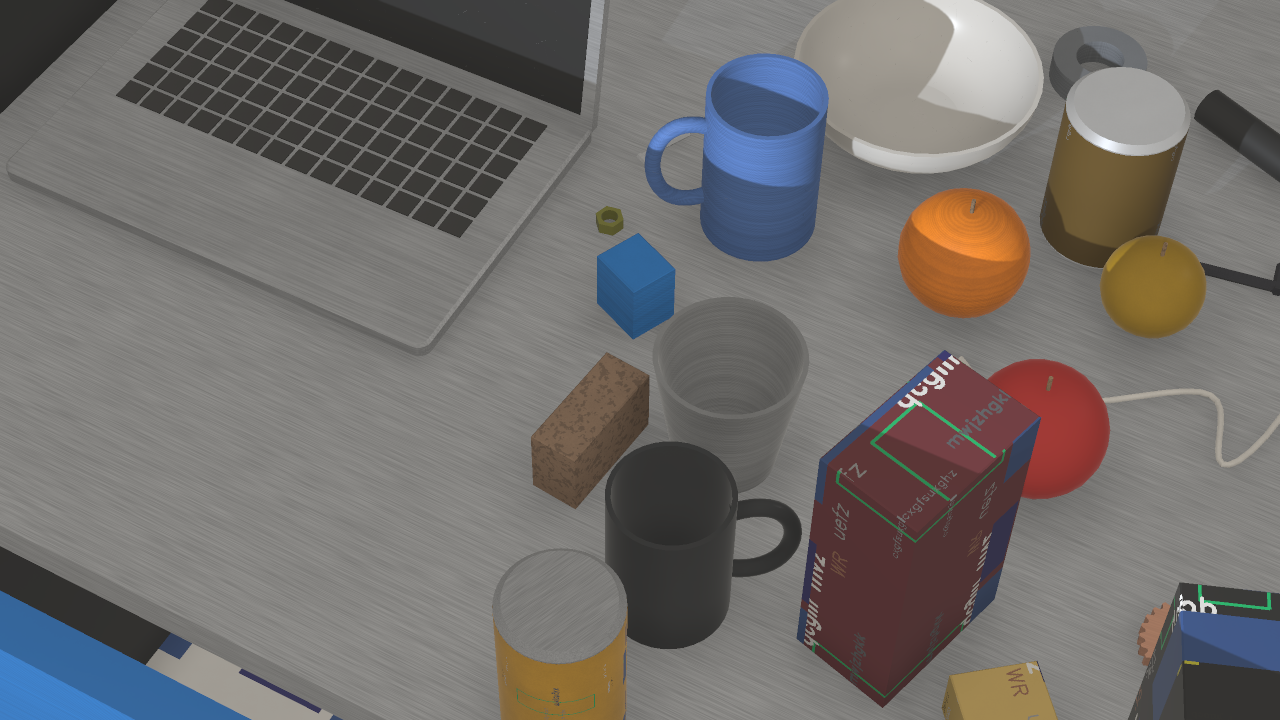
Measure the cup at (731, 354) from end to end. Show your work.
Real size ≈ 9.1 cm
Opposite edges: (699, 445), (751, 300)
Size in the image = √((751 - 699)² + (445 - 300)²) = 154 px
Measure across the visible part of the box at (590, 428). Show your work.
Real size ≈ 8.8 cm
Opposite edges: (539, 488), (640, 371)
Size in the image = √((640 - 539)² + (488 - 371)²) = 155 px
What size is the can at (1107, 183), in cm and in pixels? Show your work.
Real size ≈ 12.6 cm
Opposite edges: (1084, 265), (1140, 69)
Size in the image = √((1140 - 1084)² + (265 - 69)²) = 204 px
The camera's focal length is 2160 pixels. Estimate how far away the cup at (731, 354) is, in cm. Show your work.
Depth = focal length · real size / size in the image = 2160 · 9.1 / 154 = 127.6 cm
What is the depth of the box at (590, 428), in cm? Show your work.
Depth = focal length · real size / size in the image = 2160 · 8.8 / 155 = 122.6 cm
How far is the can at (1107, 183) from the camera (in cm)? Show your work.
Depth = focal length · real size / size in the image = 2160 · 12.6 / 204 = 133.4 cm
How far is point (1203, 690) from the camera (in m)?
0.943
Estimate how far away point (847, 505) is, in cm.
105.9
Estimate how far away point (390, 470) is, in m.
1.252
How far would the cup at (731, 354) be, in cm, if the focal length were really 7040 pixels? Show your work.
Depth = focal length · real size / size in the image = 7040 · 9.1 / 154 = 416.0 cm
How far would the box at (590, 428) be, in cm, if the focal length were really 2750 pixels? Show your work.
Depth = focal length · real size / size in the image = 2750 · 8.8 / 155 = 156.1 cm
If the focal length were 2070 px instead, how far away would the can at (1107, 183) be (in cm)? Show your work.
Depth = focal length · real size / size in the image = 2070 · 12.6 / 204 = 127.9 cm
